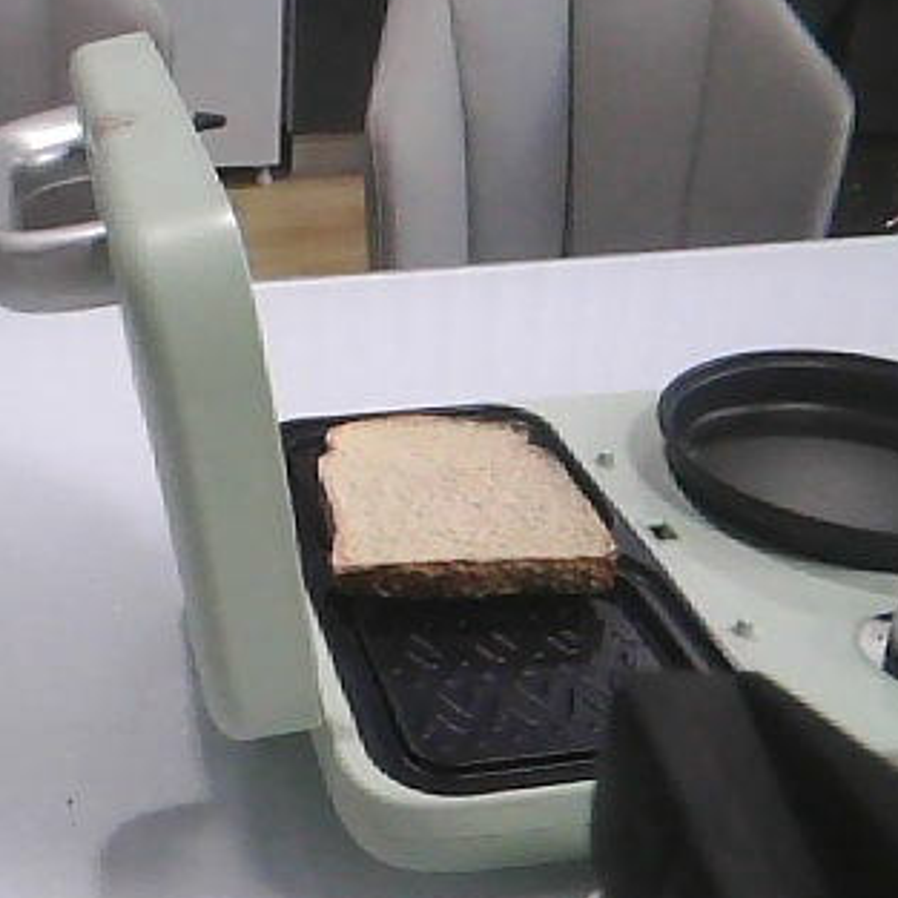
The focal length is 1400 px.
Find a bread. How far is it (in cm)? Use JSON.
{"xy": [449, 503], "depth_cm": 54.8}
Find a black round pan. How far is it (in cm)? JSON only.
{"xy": [850, 460], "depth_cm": 62.0}
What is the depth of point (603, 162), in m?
1.440
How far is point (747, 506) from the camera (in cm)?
54.6
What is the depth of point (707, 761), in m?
0.097
